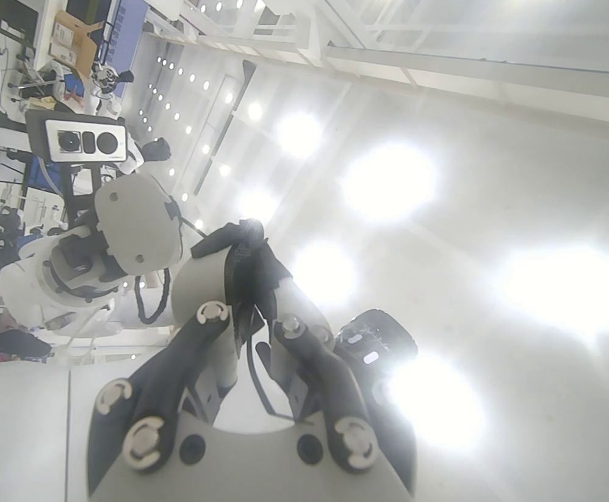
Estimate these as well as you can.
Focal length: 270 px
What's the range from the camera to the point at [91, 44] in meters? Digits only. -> 1.47
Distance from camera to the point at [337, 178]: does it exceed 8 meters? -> No
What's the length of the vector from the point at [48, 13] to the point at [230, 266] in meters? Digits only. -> 2.06
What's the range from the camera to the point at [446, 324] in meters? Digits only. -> 3.51
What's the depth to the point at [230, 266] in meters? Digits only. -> 0.11
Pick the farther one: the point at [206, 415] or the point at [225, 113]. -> point at [225, 113]
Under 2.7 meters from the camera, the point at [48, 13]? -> Yes
